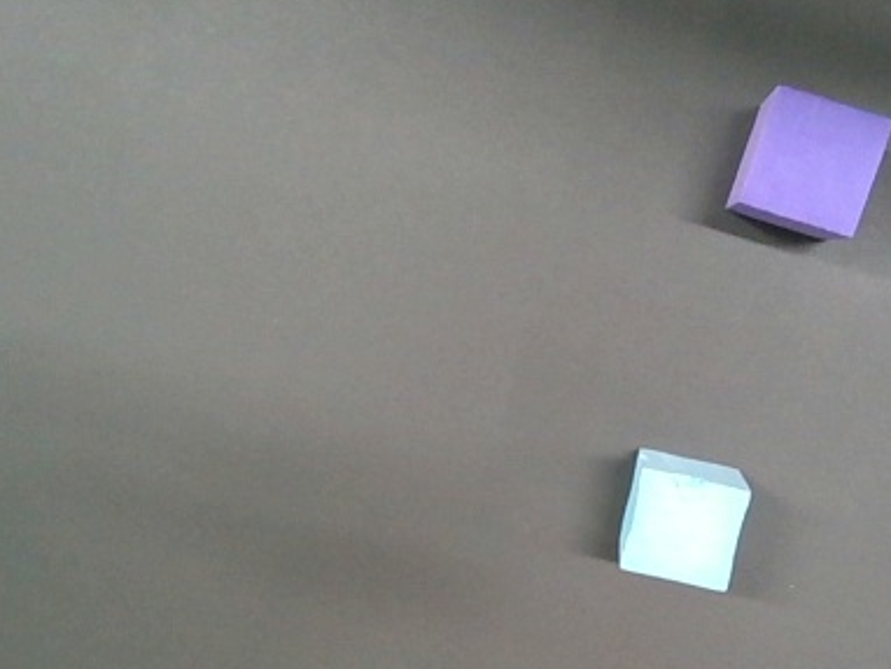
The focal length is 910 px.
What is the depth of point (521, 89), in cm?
51.5
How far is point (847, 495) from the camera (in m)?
0.55
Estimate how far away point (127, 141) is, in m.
0.54
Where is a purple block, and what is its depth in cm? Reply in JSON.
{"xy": [812, 152], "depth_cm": 46.1}
